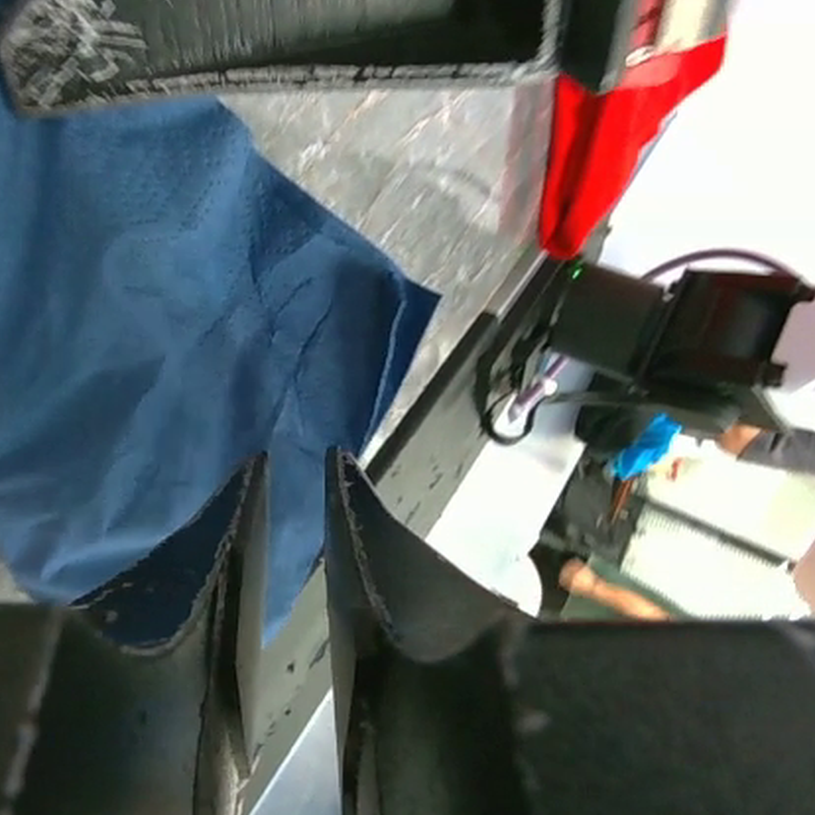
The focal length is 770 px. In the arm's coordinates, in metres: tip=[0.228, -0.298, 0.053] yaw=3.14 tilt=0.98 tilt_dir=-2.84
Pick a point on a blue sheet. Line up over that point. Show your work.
Blue sheet: pixel (140, 315)
Where the gripper would land: (200, 423)
Offset right in the picture: about -0.006 m
Offset up in the picture: about 0.026 m
Picture right, in the arm's axes = (cos(yaw), sin(yaw)) = (cos(3.14), sin(3.14)) = (-1.000, 0.002)
Picture up, in the arm's axes = (-sin(yaw), cos(yaw)) = (-0.002, -1.000)
Move = offset right * picture right + offset up * picture up = -0.006 * (-1.000, 0.002) + 0.026 * (-0.002, -1.000) = (0.006, -0.026) m
New position = tip + move = (0.228, -0.298) + (0.006, -0.026) = (0.234, -0.324) m
Distance to move = sqrt(0.006^2 + (-0.026)^2) = 0.027 m
Lined up already (within 0.02 m)? 0.027 >= 0.02, so no
